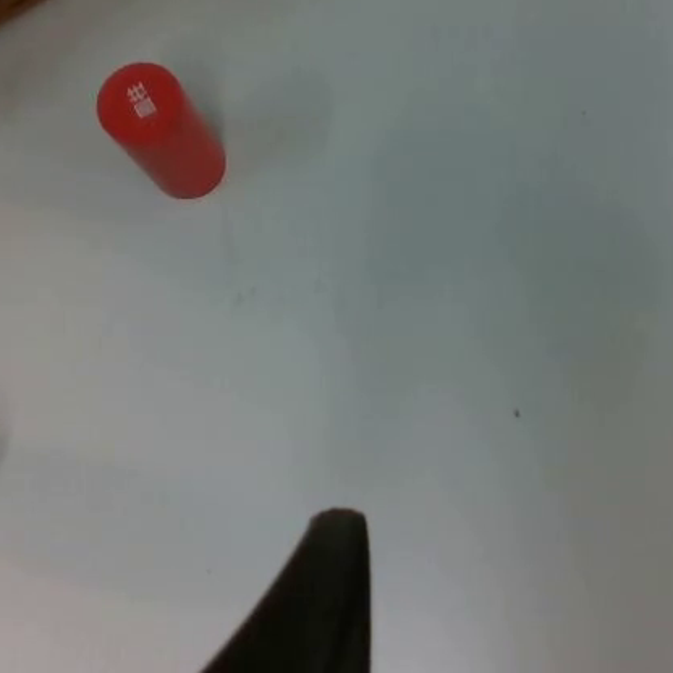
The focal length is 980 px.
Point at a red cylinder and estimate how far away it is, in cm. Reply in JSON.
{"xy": [148, 115], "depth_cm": 33.0}
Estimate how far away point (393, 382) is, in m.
0.36
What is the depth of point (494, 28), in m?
0.40
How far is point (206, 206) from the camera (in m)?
0.39
